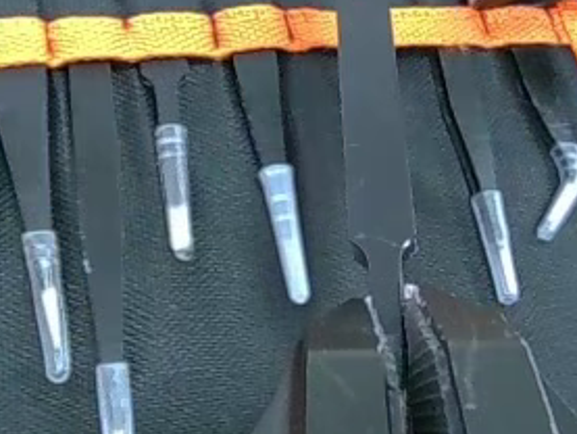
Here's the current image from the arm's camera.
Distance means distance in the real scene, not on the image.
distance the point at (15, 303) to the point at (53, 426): 2.2cm
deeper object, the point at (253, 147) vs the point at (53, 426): The point at (253, 147)
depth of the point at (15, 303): 14.0cm
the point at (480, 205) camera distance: 16.5cm
